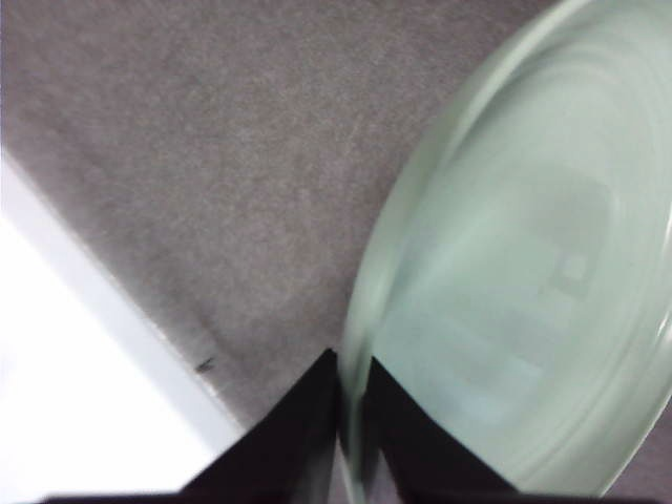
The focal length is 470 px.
Depth reading at point 86,462? Give it in centimetres.
Answer: ~21.7 cm.
Estimate the camera's range to point 360,125. Give it in centimetres.
Answer: ~22.0 cm.
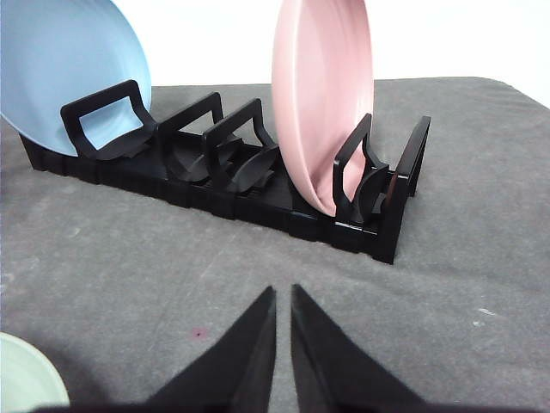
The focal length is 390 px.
Depth reading at point 530,208? Give it in centimetres.
Answer: ~36.7 cm.
Estimate the camera's range to point 113,122. Give it in centimetres.
Answer: ~45.3 cm.
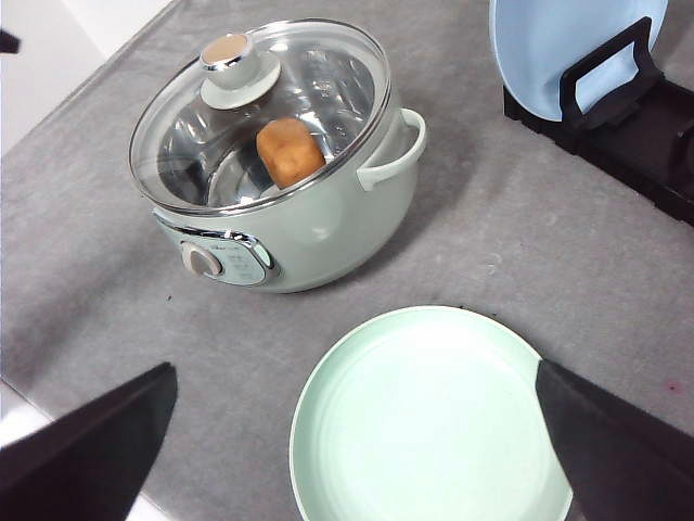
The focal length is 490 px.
Depth reading at point 320,457? Give it in centimetres.
Answer: ~37.3 cm.
Estimate the camera's range to point 386,227. Give it in centimetres.
Answer: ~43.2 cm.
